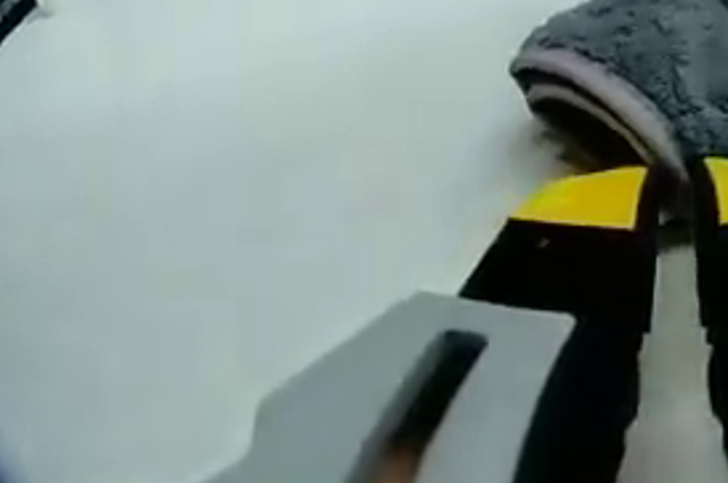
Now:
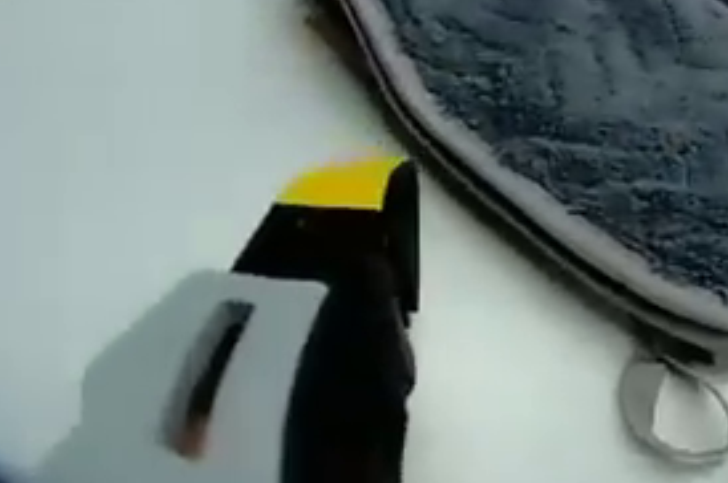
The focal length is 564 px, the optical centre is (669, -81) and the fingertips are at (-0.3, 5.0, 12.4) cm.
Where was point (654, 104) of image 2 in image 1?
out of view
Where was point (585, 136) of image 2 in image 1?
out of view
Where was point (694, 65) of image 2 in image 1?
out of view
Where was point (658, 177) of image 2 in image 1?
out of view
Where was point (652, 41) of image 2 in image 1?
out of view
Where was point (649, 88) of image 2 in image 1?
out of view
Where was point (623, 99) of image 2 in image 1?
out of view
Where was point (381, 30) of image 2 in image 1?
[662, 136]
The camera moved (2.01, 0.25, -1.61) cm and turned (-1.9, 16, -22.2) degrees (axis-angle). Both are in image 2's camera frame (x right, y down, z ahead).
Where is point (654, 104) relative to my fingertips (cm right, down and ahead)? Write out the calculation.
Match in image 1: out of view, so can't triangulate
Depth ~ 15.1 cm
Right of the camera ~ -0.4 cm
Down from the camera ~ 5.2 cm
Offset = (right, down, depth) - fingertips = (-0.4, 5.2, 15.1) - (-0.3, 5.0, 12.4) = (-0.1, 0.2, 2.7) cm
Between the fingers? no
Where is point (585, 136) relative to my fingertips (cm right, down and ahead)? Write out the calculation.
Match in image 1: out of view, so can't triangulate
Depth ~ 13.3 cm
Right of the camera ~ -2.1 cm
Down from the camera ~ 5.5 cm
Offset = (right, down, depth) - fingertips = (-2.1, 5.5, 13.3) - (-0.3, 5.0, 12.4) = (-1.8, 0.5, 0.9) cm
Between the fingers? maybe
